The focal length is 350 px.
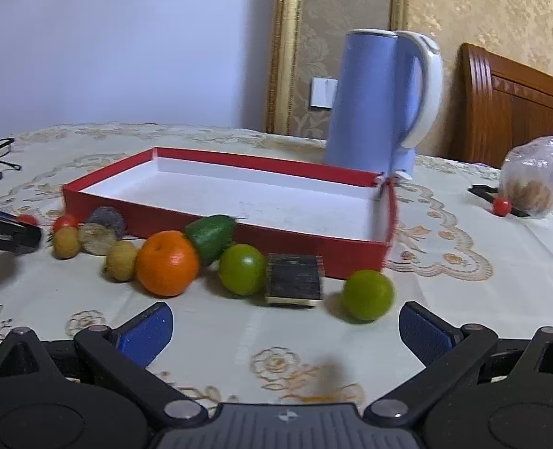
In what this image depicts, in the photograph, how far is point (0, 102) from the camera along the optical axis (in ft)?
3.272

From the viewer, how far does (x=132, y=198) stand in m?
0.374

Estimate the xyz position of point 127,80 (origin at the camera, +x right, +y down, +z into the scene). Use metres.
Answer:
(-0.494, -0.473, 1.023)

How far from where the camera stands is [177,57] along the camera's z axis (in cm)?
100.7

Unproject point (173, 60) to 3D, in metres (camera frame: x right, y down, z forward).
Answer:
(-0.334, -0.525, 1.011)

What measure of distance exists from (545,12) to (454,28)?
49.8 centimetres

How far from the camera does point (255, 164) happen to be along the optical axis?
43.8 centimetres

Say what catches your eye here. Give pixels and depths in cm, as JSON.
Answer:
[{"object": "dark block", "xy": [294, 280], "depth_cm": 21.4}, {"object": "plastic bag", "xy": [534, 181], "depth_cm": 38.9}, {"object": "small tomato", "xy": [501, 206], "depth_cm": 41.1}]

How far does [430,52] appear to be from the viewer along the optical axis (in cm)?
39.0

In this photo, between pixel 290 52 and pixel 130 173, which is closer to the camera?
pixel 130 173

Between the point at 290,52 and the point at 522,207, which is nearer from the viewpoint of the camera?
the point at 522,207

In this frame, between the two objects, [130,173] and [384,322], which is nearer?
[384,322]

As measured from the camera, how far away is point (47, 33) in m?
0.923

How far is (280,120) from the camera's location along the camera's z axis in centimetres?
100.1

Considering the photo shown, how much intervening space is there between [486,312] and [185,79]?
3.513 ft

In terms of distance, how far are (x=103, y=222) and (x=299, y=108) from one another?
0.849 meters

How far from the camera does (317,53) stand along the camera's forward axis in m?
0.944

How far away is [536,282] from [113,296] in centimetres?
35.5
